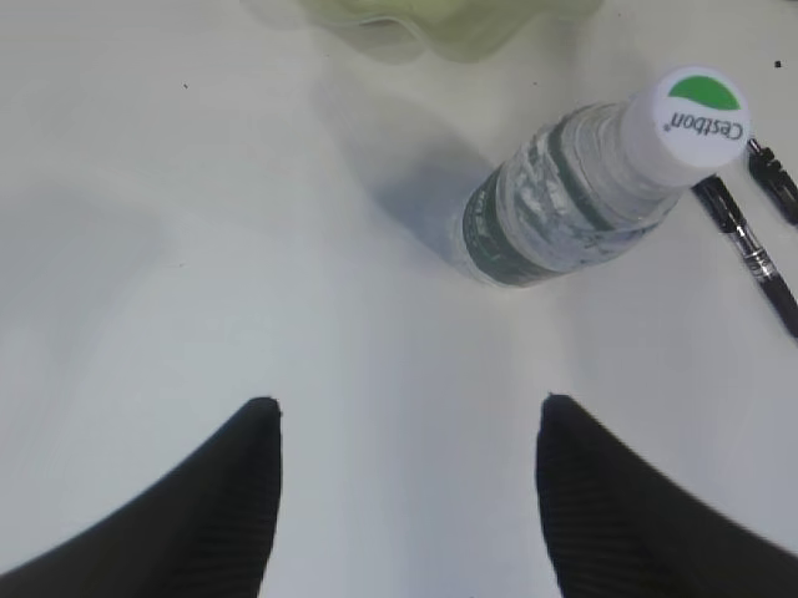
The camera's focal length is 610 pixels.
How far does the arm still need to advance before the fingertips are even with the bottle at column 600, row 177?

roughly 3.7 in

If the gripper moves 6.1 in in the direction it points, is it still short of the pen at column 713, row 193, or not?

yes

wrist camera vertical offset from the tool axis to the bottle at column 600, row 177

up 1.3 in

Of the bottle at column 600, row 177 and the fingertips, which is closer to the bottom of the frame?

the fingertips

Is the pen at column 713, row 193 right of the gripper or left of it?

right

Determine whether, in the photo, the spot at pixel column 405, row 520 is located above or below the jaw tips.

below

